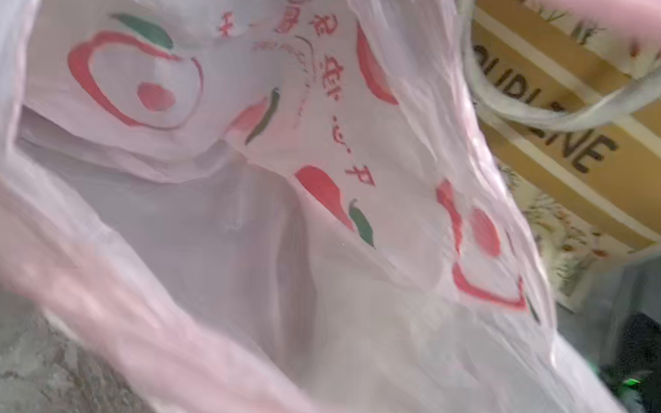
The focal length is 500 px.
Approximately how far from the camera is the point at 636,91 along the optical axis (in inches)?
14.62

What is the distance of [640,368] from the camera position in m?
0.47

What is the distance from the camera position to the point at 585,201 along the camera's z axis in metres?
0.45

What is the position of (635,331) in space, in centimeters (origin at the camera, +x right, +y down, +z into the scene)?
(25.3, 10.1, 50.6)

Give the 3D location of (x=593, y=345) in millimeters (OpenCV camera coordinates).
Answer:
(213, 109, 486)

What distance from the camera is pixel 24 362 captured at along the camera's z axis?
26.8 centimetres

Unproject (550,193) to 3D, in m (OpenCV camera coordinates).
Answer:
(0.172, -0.010, 0.465)

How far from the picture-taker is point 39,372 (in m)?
0.27

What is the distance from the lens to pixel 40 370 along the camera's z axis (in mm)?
270

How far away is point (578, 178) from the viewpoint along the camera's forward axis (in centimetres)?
44.5

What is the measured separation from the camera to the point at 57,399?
10.43 inches

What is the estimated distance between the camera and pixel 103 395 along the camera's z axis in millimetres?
278
